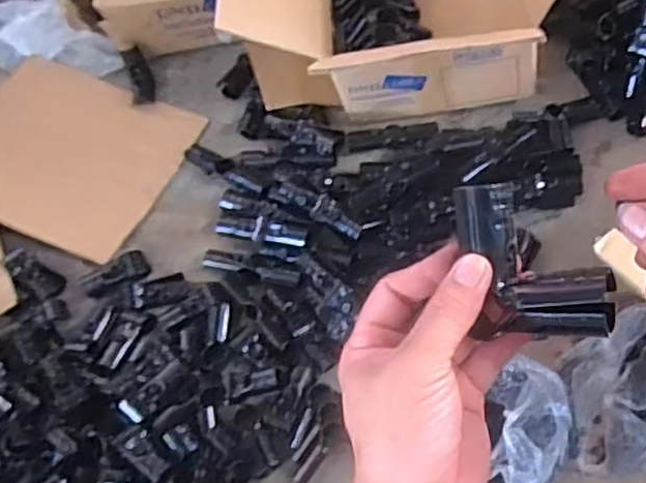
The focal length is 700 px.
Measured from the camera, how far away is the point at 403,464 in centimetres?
31.5

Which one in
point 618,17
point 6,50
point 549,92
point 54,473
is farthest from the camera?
point 6,50

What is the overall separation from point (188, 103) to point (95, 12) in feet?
0.56

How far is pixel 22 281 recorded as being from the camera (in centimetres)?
98.5

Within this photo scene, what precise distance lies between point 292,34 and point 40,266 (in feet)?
1.45

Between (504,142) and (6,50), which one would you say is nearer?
(504,142)

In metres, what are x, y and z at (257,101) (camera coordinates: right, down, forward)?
(-0.083, -0.199, 1.052)

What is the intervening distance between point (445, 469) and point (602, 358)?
531 mm

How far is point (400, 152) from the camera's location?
98.2 centimetres

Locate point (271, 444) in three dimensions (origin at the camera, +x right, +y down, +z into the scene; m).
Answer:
(-0.052, 0.235, 0.830)

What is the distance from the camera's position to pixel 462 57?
0.91m

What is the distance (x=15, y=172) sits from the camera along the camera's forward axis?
1068mm

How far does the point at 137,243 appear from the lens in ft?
3.27

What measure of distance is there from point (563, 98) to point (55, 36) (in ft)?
2.60

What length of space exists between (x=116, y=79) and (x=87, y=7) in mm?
114

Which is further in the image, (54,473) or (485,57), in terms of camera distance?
(485,57)

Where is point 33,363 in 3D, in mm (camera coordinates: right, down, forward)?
(-327, 146, 909)

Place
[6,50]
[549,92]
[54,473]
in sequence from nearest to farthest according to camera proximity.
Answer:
[54,473], [549,92], [6,50]

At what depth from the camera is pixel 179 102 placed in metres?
1.11

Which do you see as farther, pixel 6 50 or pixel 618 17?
pixel 6 50

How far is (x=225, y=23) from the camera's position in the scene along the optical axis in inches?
35.15

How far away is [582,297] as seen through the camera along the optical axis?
0.33 metres

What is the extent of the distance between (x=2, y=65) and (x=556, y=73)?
32.81 inches
